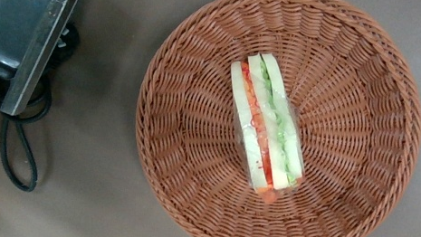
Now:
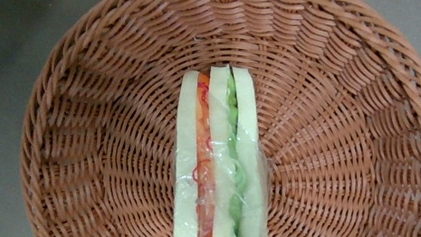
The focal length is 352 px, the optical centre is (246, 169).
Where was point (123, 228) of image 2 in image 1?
[203, 178]
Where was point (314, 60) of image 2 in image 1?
[314, 39]
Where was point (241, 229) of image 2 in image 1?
[285, 147]
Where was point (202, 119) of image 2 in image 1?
[249, 90]
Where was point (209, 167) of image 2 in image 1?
[260, 118]
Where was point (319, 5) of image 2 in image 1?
[310, 5]
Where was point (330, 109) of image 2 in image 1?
[330, 69]
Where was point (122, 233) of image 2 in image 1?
[203, 182]
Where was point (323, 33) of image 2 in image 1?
[316, 21]
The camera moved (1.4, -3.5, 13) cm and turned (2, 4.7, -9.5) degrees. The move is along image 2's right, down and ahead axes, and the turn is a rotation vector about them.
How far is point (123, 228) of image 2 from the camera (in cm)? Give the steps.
Same point in image 1: (203, 178)
Lens distortion: small
Corrected for the turn = (203, 178) rotated by (-2, -4.7, 9.5) degrees = (171, 181)
Parallax in x = 171 - 123 = 48 px
Pixels from centre = 171 - 246 = -75 px
Depth = (focal length * move right - pixels from centre * move ahead) / parallax = (352 * 1.4 - (-75) * 13) / 48 = (492.8 - (-975)) / 48 = 1467.8 / 48 = 30.6 cm
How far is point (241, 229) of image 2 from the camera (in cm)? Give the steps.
Same point in image 1: (285, 147)
Lens distortion: small
Corrected for the turn = (285, 147) rotated by (-2, -4.7, 9.5) degrees = (258, 164)
Parallax in y = 164 - 229 = -65 px
Pixels from centre = 164 - 169 = -5 px
Depth = (focal length * move down - pixels from centre * move ahead) / parallax = (352 * (-3.5) - (-5) * 13) / (-65) = (-1232 - (-65)) / (-65) = -1167 / (-65) = 18.0 cm
